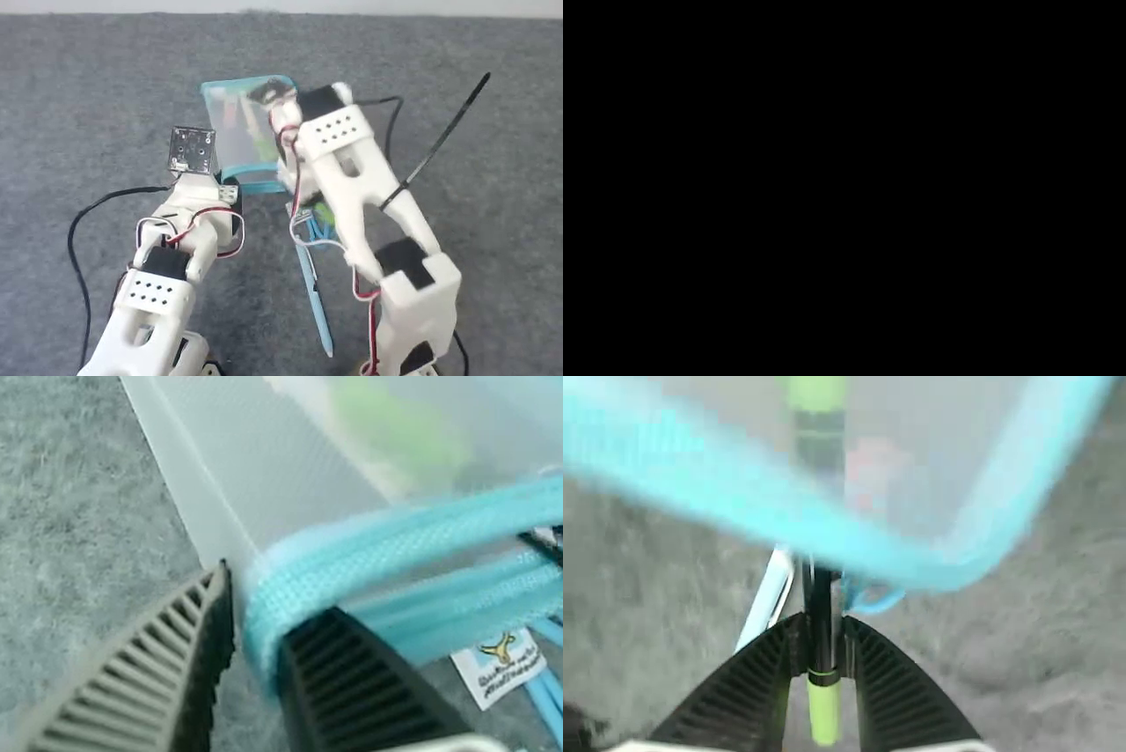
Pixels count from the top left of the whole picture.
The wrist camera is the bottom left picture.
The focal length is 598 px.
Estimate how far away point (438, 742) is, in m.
0.079
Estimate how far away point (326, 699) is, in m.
0.091
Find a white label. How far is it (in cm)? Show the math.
Position in the image: (492, 666)
Edges: (464, 684), (537, 644)
Span in pixels = √((537 - 464)² + (684 - 644)²) = 83 px
True span ≈ 2.5 cm
Distance from the camera = focal length · true span / span in pixels = 598 · 2.5 / 83 = 18.0 cm
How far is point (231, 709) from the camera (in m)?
0.161
